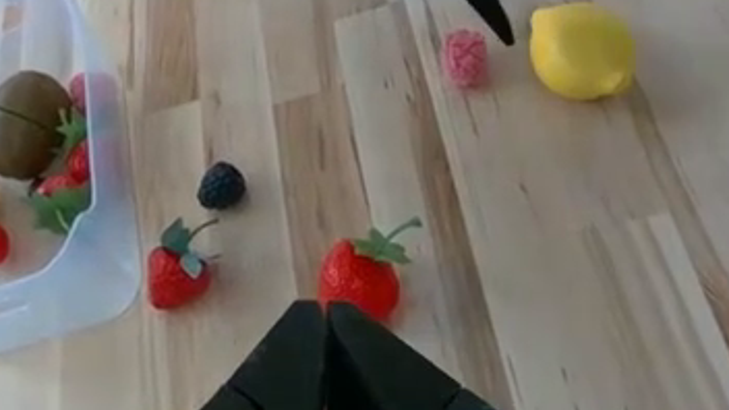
Suppose the image is rotated so its right edge becomes the top edge. Would the kiwi be below or above the blackberry?
Options: above | below
below
With the picture turned half a revolution, where would the kiwi lie relative to the gripper, right or left?
Options: left | right
right
Is there more horizontal room between the blackberry and the right edge of the photo than between it and the left edge?
Options: yes | no
yes
If the image is read out row by row starting from the top, is the kiwi reached after the blackberry?
Options: yes | no
no
